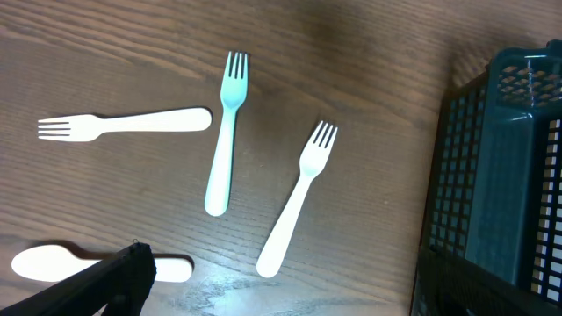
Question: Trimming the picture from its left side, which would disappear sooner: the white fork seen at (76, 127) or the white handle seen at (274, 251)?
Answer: The white fork

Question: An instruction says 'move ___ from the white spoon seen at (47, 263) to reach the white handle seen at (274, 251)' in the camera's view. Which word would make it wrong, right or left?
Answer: Left

